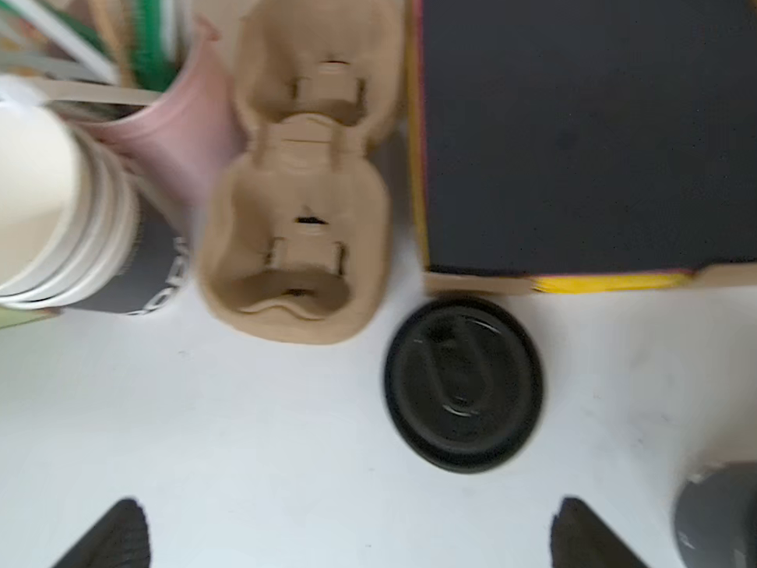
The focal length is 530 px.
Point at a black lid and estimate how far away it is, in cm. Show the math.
Location: (463, 377)
Edges: (384, 384), (542, 384)
Size in pixels = 542 - 384 = 158 px
True size ~ 8.3 cm
Distance = focal length * true size / size in pixels = 530 * 8.3 / 158 = 27.8 cm
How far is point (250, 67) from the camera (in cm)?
33.5
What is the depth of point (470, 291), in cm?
31.1
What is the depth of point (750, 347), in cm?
30.6
